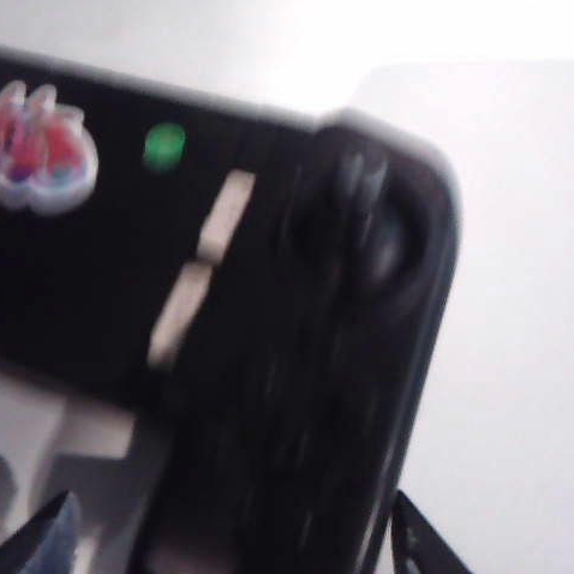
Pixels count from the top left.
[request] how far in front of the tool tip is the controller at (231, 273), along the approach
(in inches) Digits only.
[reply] 1.3
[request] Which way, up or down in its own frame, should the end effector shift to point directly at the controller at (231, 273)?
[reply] up
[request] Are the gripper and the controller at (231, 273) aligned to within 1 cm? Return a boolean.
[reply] False
